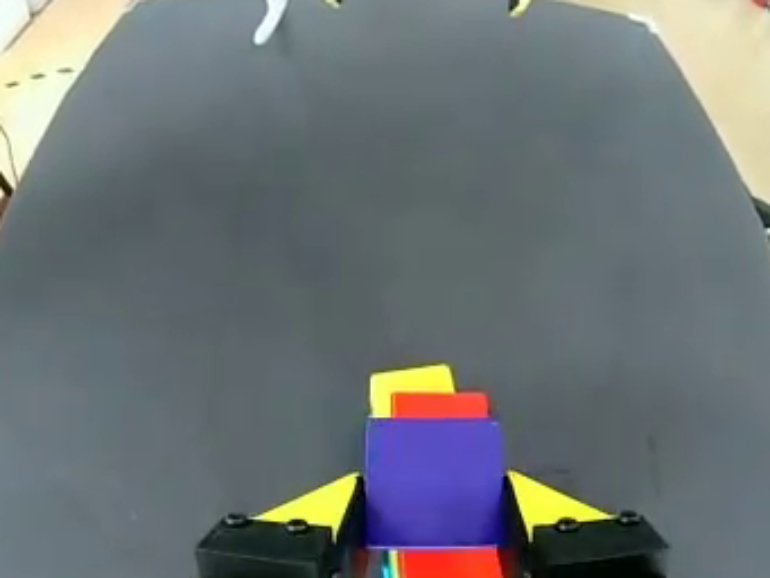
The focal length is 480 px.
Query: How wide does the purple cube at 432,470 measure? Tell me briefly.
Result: 3.8 centimetres wide.
